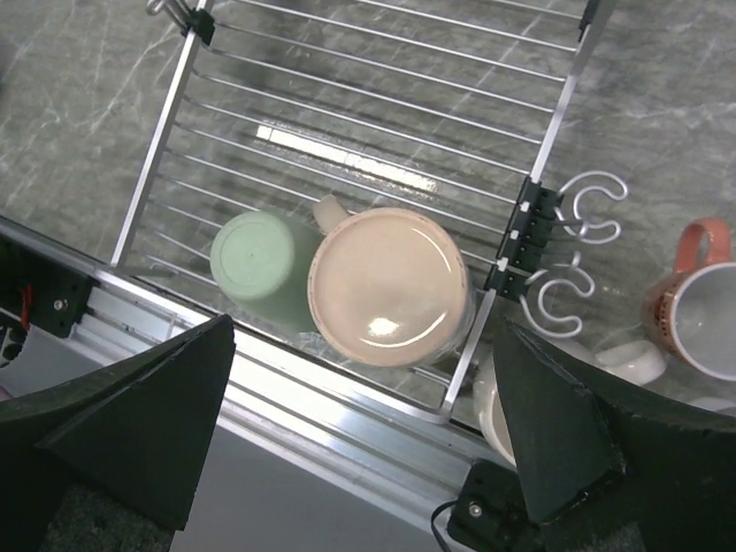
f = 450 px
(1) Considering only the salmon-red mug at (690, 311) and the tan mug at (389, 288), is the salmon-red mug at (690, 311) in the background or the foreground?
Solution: the background
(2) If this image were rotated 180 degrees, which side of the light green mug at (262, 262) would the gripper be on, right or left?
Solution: left
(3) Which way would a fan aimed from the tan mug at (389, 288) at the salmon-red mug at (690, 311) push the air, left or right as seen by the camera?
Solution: right
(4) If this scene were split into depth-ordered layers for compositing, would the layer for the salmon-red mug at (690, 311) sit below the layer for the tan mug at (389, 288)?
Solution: yes
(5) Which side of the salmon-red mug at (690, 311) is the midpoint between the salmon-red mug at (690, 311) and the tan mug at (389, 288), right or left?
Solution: left
